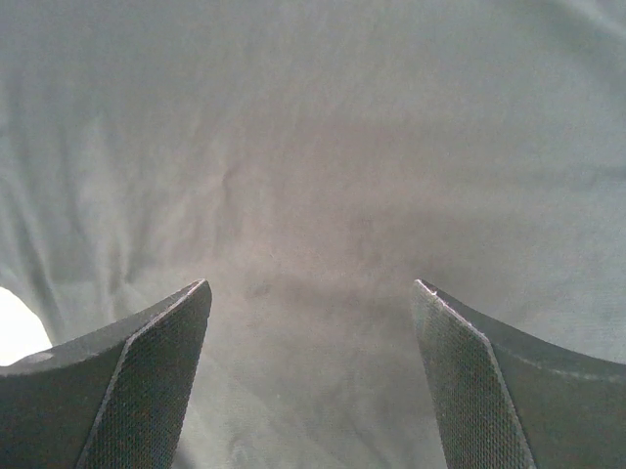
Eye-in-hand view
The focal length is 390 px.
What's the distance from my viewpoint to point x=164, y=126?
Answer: The depth is 0.238 meters.
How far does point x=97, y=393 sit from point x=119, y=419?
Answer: ~0.012 meters
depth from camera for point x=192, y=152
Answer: Depth: 0.232 meters.
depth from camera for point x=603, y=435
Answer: 0.056 meters.
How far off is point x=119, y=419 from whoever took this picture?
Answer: The depth is 0.083 meters.
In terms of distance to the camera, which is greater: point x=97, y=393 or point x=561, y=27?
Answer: Point x=561, y=27 is farther.
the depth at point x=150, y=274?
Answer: It's roughly 0.245 meters from the lens.
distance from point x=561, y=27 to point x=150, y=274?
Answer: That's roughly 0.257 meters.
